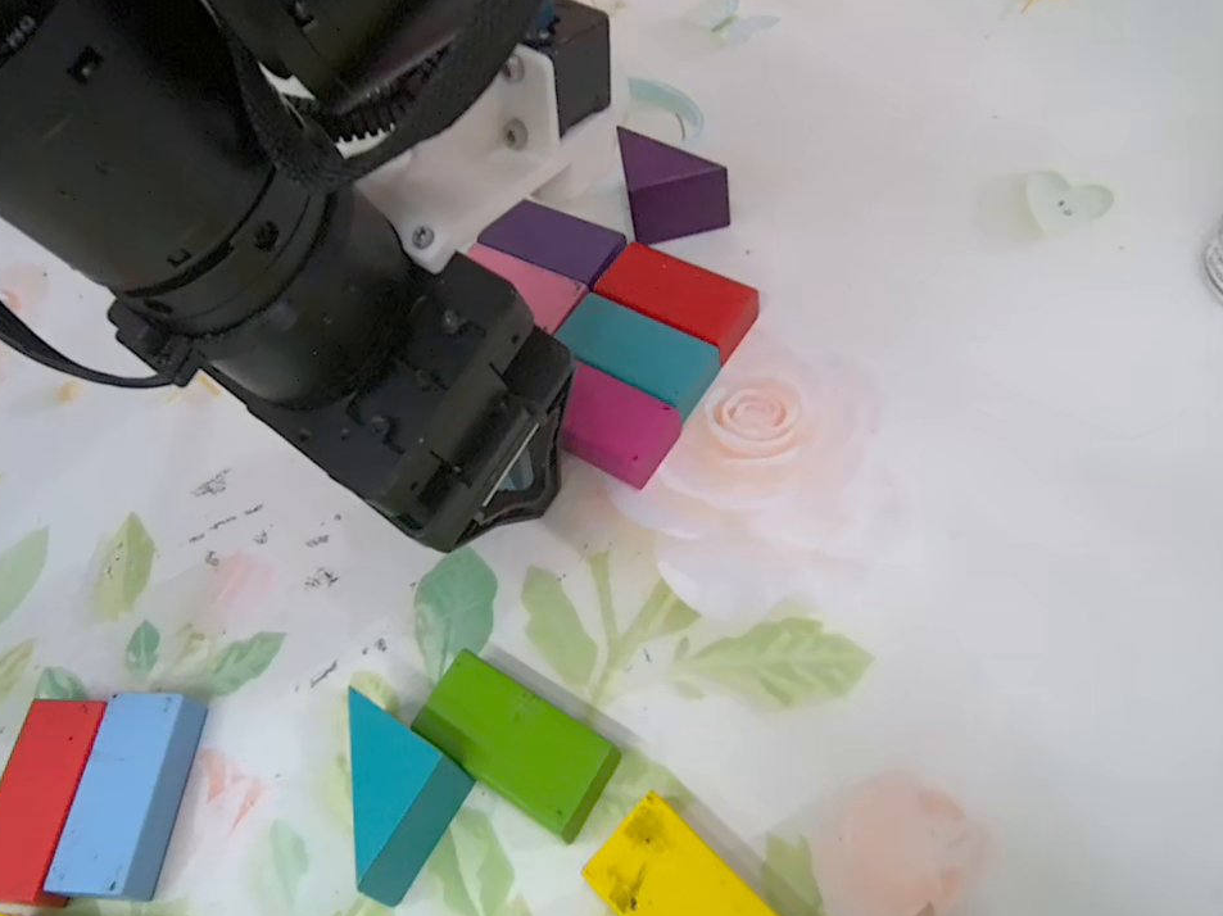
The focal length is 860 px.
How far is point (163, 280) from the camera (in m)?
0.19
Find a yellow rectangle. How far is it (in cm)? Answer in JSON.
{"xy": [658, 876], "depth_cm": 23.6}
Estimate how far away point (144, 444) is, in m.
0.36
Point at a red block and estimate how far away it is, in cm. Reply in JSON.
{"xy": [60, 726], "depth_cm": 28.7}
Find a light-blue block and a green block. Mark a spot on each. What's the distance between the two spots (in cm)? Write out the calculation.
Light-blue block: at (112, 849), depth ≈ 26.5 cm
Green block: at (522, 748), depth ≈ 26.1 cm
Gap across the image ≈ 13.0 cm
Depth gap = 26.5 - 26.1 = 0.4 cm
Distance = √(gap across the image² + depth gap²) = √(13.0² + 0.4²) = 13.0 cm
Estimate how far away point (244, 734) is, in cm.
29.2
